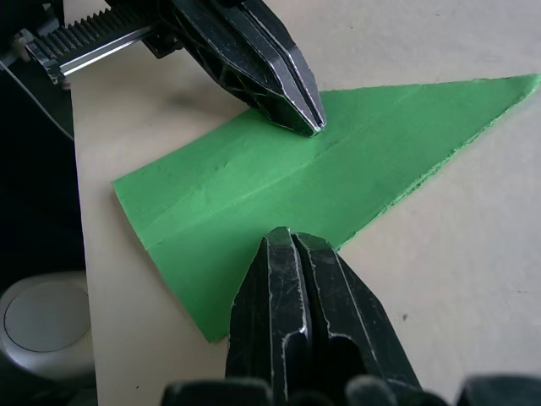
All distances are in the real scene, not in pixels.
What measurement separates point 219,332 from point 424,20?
14.6 cm

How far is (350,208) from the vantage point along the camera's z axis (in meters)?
0.106

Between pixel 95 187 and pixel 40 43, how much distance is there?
5.4cm

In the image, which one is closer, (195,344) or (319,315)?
(319,315)

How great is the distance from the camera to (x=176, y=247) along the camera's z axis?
0.112 metres

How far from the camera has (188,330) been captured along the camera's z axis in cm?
9.7

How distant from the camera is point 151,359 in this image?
3.72 inches

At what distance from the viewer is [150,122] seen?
14.8cm

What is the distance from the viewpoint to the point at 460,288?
0.290 ft

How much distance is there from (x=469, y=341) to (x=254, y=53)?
0.341 feet

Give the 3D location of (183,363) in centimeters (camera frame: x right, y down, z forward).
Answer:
(-2.4, 4.6, 9.2)

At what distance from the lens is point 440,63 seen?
4.84 inches

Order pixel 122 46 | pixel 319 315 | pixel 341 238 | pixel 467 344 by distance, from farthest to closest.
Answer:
1. pixel 122 46
2. pixel 341 238
3. pixel 467 344
4. pixel 319 315

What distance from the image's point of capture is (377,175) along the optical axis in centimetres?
10.8

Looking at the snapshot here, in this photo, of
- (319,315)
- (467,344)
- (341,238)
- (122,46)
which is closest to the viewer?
(319,315)

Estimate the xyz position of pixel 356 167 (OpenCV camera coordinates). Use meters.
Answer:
(0.029, -0.011, 0.112)

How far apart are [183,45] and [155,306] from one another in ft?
0.307

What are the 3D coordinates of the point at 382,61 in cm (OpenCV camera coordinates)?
(4.5, -5.6, 13.3)

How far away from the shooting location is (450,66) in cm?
12.1

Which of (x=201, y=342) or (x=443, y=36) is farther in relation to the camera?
(x=443, y=36)

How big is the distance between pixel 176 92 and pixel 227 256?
8.7 centimetres

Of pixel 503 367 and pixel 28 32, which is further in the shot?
pixel 28 32

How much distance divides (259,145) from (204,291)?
0.186ft
